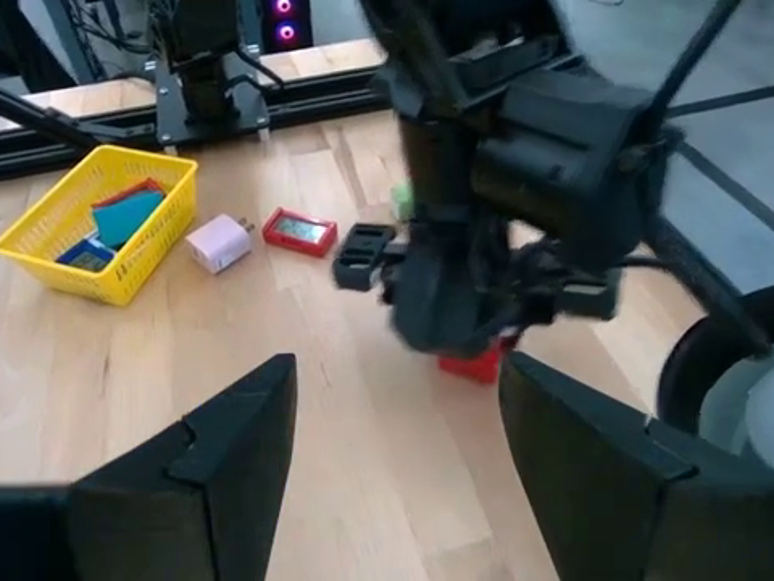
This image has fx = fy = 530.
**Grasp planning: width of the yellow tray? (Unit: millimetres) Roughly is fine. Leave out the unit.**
154

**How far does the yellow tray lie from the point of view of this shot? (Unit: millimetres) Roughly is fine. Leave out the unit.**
473

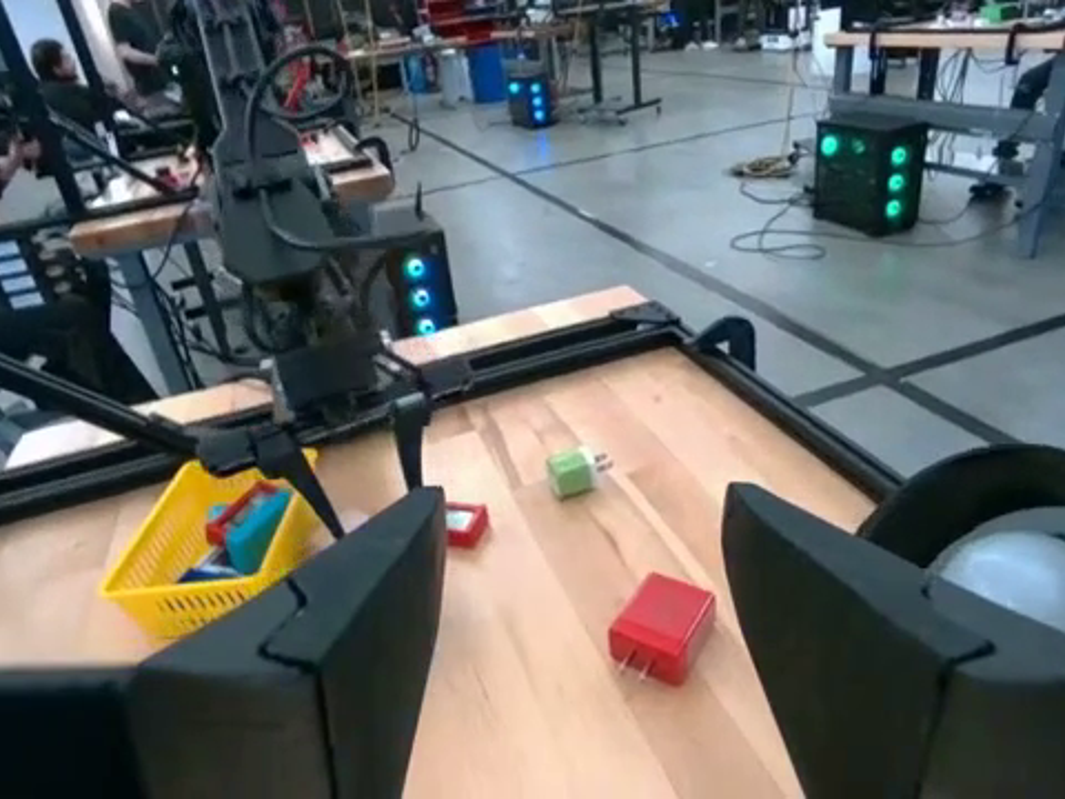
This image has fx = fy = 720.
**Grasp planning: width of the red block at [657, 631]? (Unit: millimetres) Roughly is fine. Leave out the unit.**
48

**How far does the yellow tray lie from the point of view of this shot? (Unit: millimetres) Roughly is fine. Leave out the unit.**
476

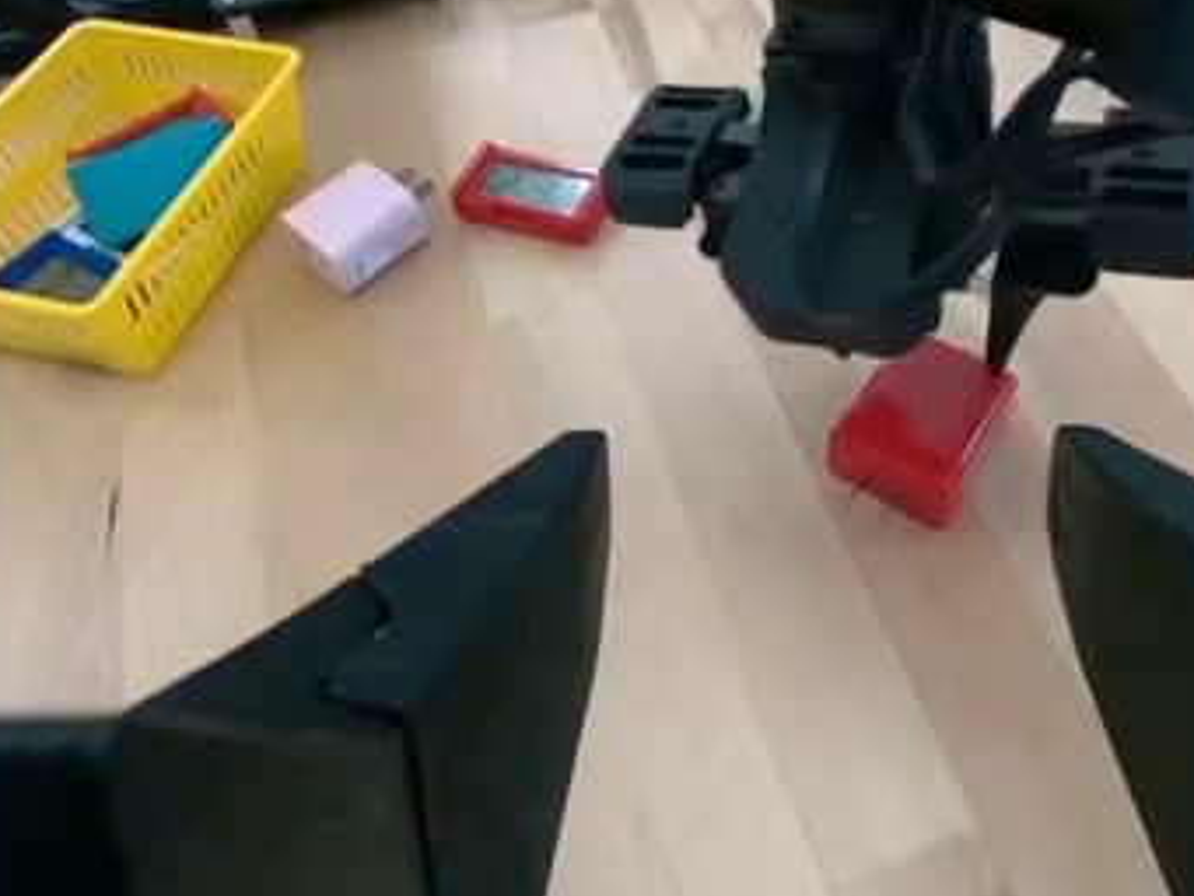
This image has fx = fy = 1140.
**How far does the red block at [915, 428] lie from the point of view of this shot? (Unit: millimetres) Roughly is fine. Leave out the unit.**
383

